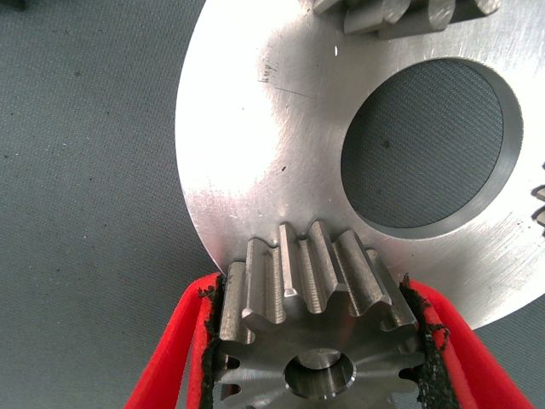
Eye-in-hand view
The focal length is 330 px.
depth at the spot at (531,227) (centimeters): 10.3
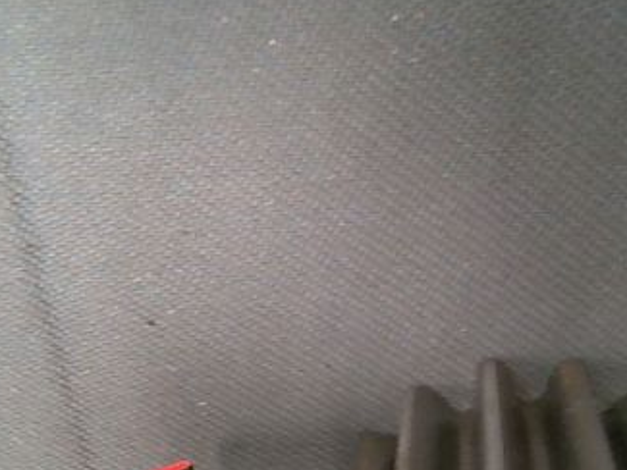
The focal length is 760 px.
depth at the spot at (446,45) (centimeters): 7.7
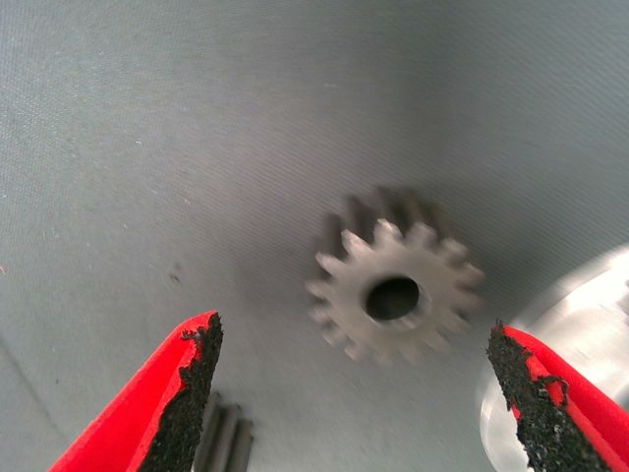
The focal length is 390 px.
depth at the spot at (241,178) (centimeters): 10.8
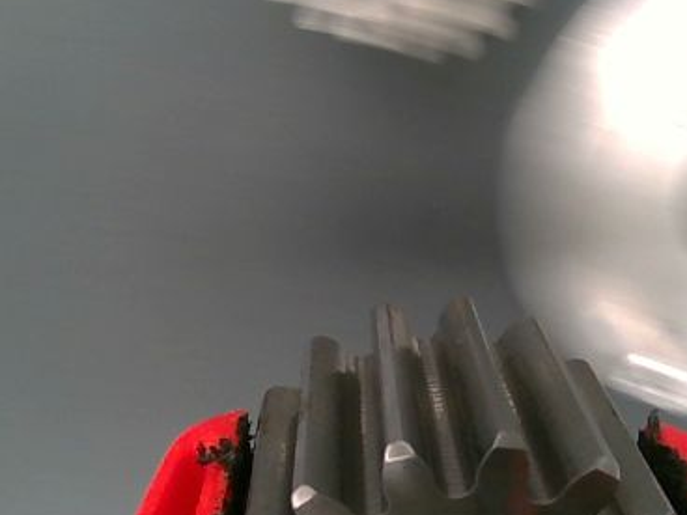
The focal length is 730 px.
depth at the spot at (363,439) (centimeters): 8.0
